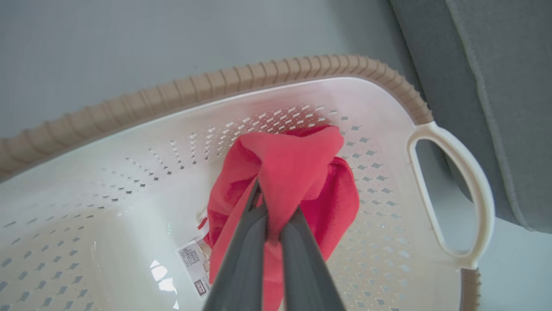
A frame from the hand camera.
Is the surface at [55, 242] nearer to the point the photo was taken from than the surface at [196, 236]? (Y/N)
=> Y
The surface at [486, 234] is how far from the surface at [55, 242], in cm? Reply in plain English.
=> From the surface at [55, 242] to the surface at [486, 234] it is 31.7 centimetres.
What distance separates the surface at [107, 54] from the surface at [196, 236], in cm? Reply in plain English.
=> The distance separating the surface at [107, 54] and the surface at [196, 236] is roughly 24.5 centimetres.
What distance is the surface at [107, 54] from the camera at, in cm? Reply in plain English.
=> The distance from the camera to the surface at [107, 54] is 24.2 centimetres.
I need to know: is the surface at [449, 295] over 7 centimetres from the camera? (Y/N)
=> Y
